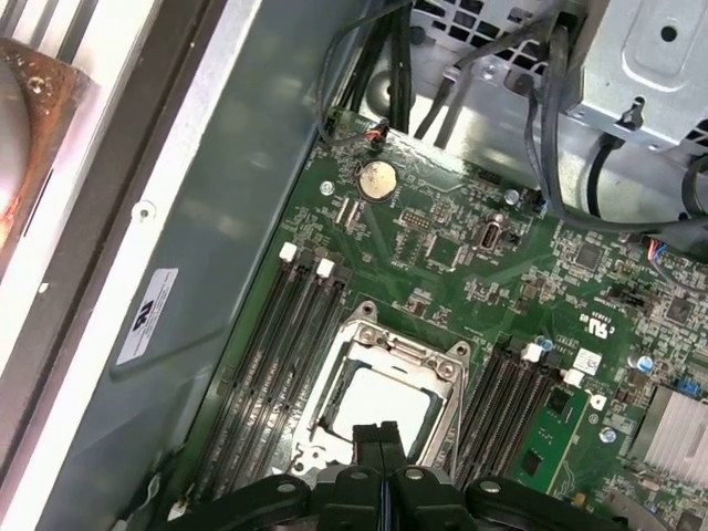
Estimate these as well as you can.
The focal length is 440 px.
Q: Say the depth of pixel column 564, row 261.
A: 0.239m
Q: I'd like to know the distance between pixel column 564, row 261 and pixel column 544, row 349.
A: 0.049m
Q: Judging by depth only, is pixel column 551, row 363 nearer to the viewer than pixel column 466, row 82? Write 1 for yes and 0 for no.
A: 1
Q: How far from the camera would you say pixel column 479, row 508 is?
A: 0.102m
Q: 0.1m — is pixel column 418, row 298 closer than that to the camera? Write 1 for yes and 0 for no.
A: 0
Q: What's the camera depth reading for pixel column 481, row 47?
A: 0.239m
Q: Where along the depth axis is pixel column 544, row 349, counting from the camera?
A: 0.229m
